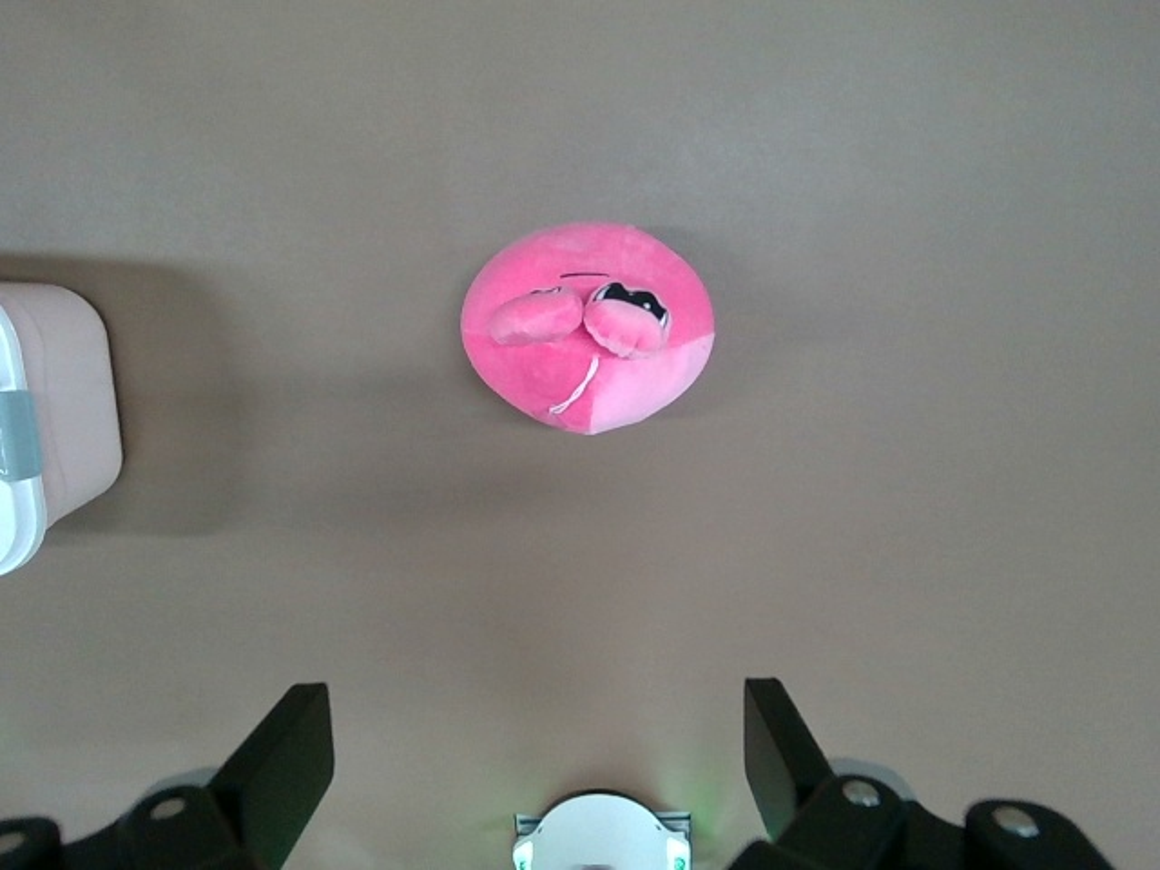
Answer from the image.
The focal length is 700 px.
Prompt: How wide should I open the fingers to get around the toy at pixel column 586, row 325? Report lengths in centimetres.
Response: Approximately 16.5 centimetres.

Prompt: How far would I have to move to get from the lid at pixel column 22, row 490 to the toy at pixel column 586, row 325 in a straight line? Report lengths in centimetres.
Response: They're about 43.2 centimetres apart.

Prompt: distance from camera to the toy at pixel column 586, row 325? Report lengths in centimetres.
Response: Roughly 44.6 centimetres from the viewpoint.

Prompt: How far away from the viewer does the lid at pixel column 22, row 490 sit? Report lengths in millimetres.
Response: Maybe 509 millimetres.

